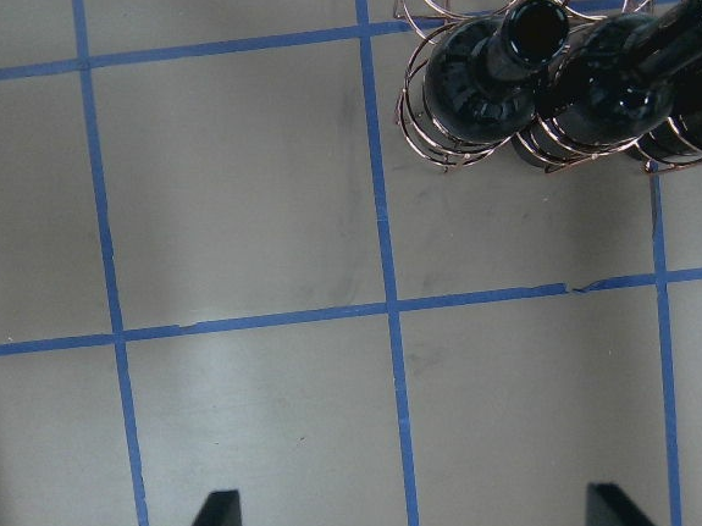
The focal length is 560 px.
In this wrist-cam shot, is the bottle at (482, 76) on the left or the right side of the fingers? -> right
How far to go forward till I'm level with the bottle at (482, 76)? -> 0.151 m
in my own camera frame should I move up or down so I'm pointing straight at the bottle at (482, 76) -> up
